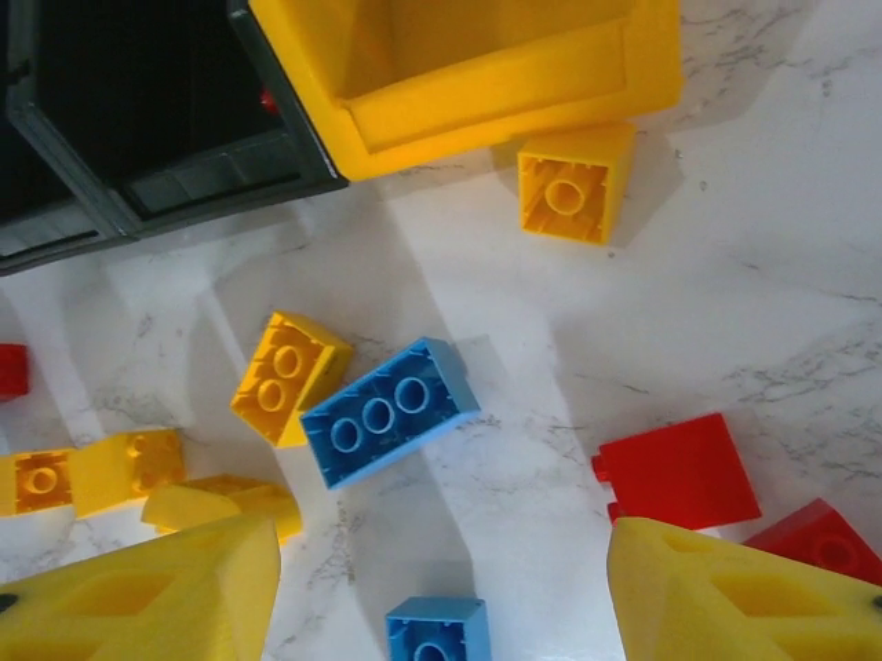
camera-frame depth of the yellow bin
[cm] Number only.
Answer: 17.7
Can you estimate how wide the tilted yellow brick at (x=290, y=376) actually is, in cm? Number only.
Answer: 3.6
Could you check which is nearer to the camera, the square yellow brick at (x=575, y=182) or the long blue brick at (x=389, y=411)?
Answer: square yellow brick
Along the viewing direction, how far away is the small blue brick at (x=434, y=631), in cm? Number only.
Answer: 18.9
